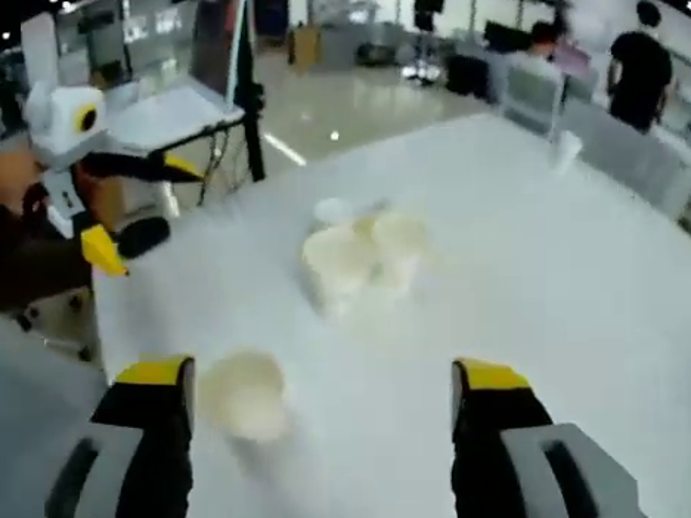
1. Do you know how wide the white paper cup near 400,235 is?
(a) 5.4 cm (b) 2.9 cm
a
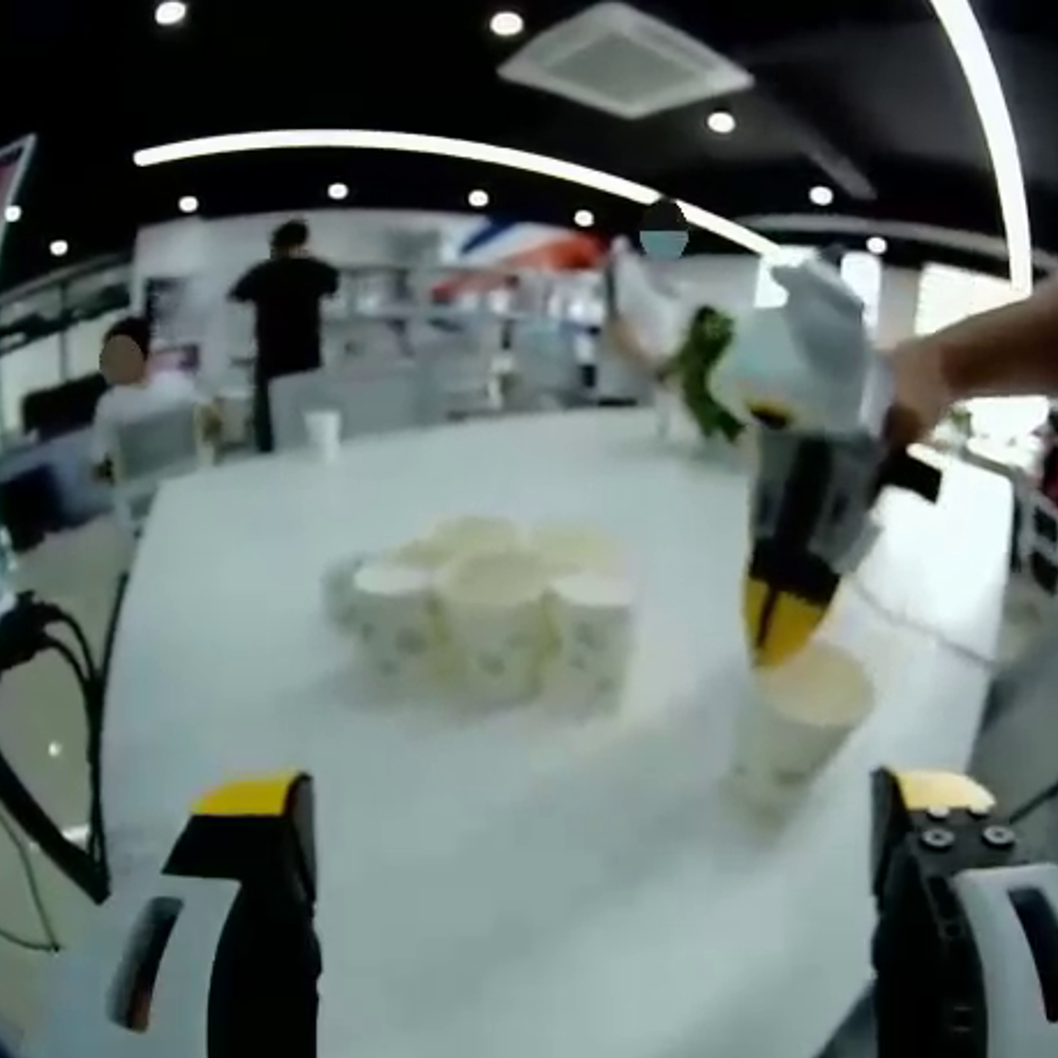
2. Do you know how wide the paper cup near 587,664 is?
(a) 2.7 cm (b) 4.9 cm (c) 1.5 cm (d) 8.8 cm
b
